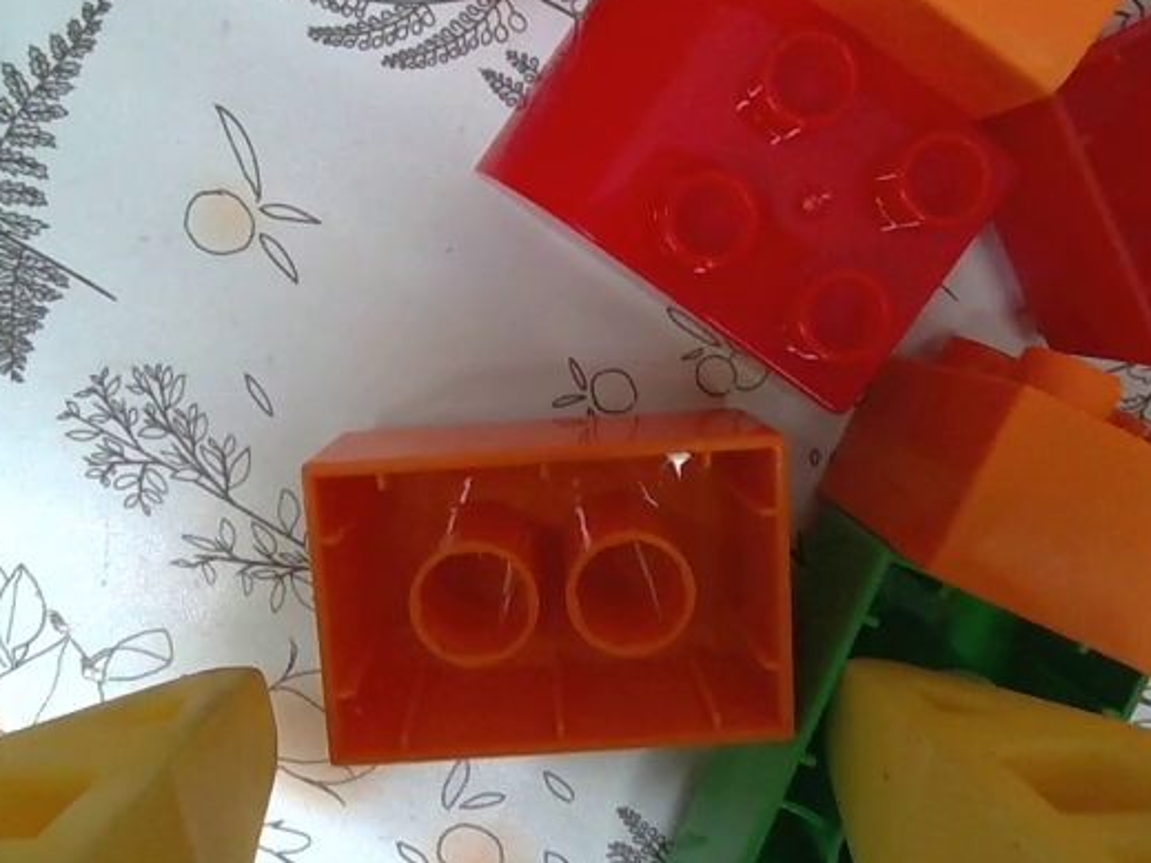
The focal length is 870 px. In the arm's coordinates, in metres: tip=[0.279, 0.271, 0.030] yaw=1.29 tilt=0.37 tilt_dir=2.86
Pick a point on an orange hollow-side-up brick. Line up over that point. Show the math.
Orange hollow-side-up brick: at (555, 608)
Where the gripper would land: (552, 704)
Error right in the picture ≈ 0.000 m
Error up in the picture ≈ 0.009 m
Picture right, in the arm's axes = (cos(yaw), sin(yaw)) = (cos(1.29), sin(1.29)) = (0.277, 0.961)
Picture up, in the arm's axes = (-sin(yaw), cos(yaw)) = (-0.961, 0.277)
Move = error right × picture right + error up × picture up = 0.000 × (0.277, 0.961) + 0.009 × (-0.961, 0.277) = (-0.009, 0.002) m
New position = tip + move = (0.279, 0.271) + (-0.009, 0.002) = (0.270, 0.273) m
Length of the move = √((-0.009)² + 0.002²) = 0.009 m
Lined up before moving (within 0.02 m)? 0.009 < 0.02, so yes
